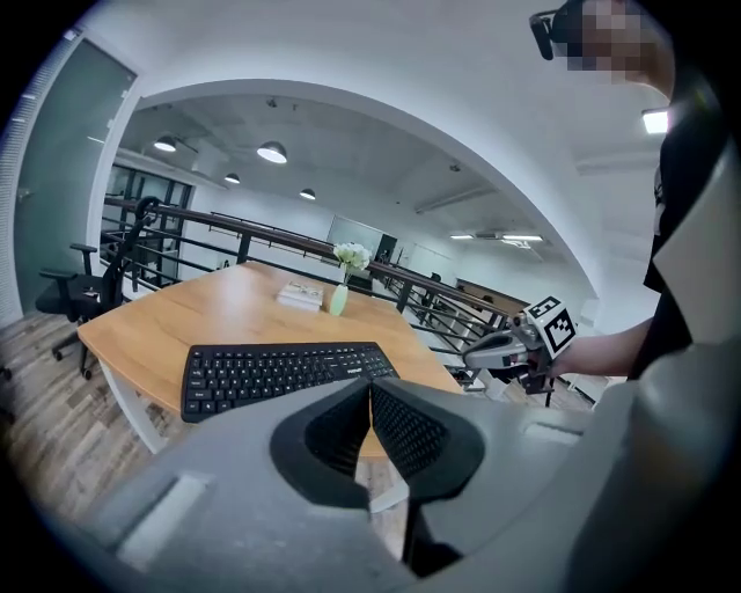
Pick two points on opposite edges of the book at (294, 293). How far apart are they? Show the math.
Actual size ≈ 16.9 cm
Edges: (280, 290), (321, 300)
Size in the image = √((321 − 280)² + (300 − 290)²) = 42 px
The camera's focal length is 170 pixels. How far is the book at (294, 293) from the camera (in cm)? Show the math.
Distance = focal length × actual size ÷ size in the image = 170 × 16.9 ÷ 42 = 68.4 cm
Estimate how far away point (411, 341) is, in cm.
74.2
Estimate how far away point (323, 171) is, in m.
4.784
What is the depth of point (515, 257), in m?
5.021
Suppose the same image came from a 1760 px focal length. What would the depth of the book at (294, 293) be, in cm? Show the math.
Distance = focal length × actual size ÷ size in the image = 1760 × 16.9 ÷ 42 = 708.2 cm
